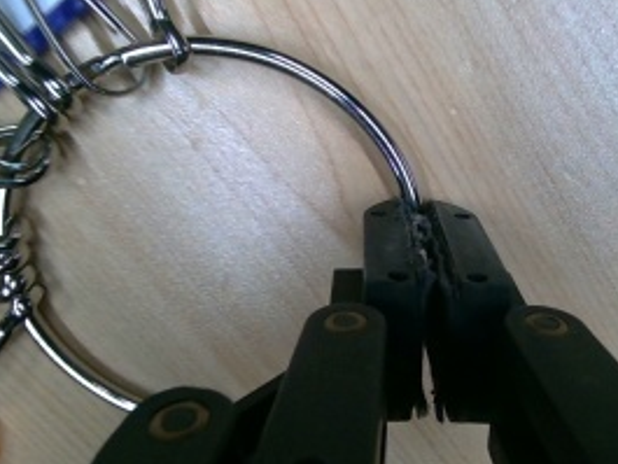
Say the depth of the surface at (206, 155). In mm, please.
Around 108 millimeters.
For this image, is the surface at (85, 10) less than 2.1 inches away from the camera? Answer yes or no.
No.
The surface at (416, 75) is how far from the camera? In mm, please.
Its depth is about 98 millimeters.
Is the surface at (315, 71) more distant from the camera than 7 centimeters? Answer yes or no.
Yes.
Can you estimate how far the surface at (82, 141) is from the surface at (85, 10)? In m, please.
I get 0.025 meters.
